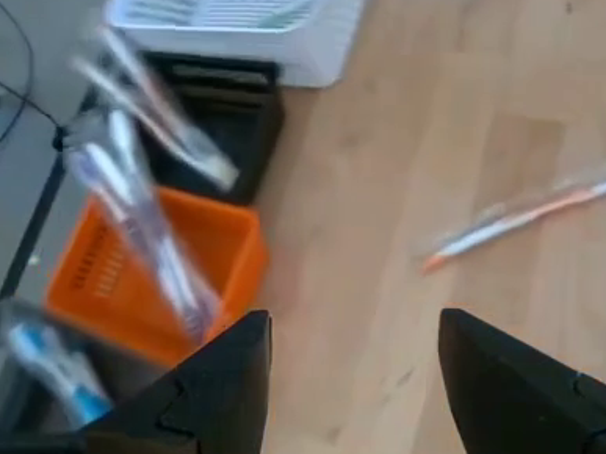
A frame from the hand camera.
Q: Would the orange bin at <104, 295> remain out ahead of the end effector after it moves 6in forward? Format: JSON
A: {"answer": true}
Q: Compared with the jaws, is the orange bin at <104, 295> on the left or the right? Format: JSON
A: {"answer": "left"}
